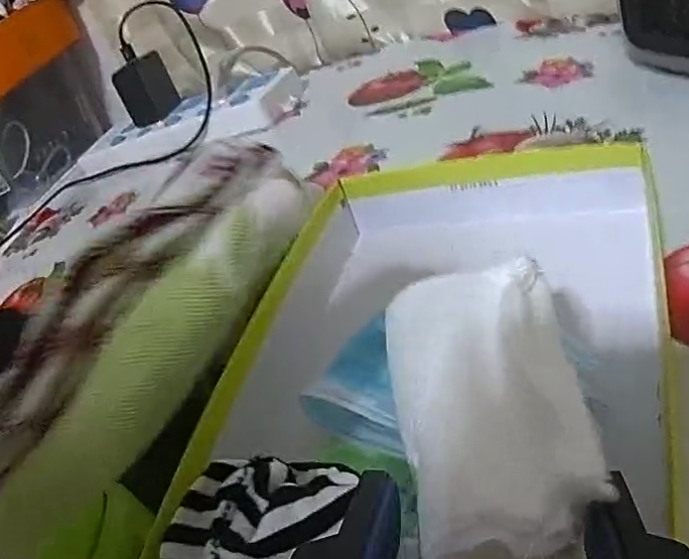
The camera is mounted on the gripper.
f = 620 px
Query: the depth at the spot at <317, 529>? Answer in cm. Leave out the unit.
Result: 13.9
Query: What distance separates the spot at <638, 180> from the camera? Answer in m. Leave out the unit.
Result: 0.251
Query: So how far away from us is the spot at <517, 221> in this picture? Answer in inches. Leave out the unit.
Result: 11.1
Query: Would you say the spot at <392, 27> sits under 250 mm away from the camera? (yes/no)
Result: No.
